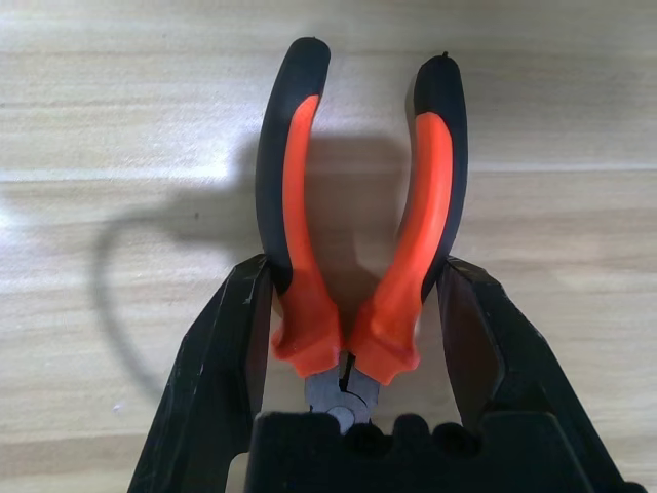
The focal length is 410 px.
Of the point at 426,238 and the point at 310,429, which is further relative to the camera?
the point at 426,238

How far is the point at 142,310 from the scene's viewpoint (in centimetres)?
11.7

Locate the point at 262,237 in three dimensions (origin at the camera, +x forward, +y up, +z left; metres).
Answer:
(0.108, 0.002, 0.016)

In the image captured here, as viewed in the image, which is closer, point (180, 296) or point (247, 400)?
point (247, 400)

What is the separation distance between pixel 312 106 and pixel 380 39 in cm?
3.0

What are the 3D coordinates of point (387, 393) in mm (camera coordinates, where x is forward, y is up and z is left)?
(133, -50, -22)

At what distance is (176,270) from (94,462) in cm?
6.5

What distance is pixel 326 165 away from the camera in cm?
12.0

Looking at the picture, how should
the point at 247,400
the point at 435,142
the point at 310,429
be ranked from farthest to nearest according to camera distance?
the point at 435,142 > the point at 247,400 > the point at 310,429

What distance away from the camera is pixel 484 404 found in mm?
84

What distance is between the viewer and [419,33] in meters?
0.12

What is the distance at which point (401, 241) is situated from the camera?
0.363ft

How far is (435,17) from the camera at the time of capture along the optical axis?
0.12m

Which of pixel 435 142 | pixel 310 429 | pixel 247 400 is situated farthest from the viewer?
pixel 435 142

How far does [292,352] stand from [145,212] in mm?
57

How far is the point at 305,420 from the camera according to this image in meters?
0.06

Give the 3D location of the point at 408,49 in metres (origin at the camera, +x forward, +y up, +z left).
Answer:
(0.116, 0.056, -0.025)

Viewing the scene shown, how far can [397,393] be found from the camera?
134 millimetres

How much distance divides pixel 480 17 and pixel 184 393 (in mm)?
124

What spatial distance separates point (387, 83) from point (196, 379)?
93 millimetres

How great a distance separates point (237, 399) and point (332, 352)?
36 mm

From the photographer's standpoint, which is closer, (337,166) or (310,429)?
(310,429)

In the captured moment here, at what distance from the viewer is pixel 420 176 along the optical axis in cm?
10.8
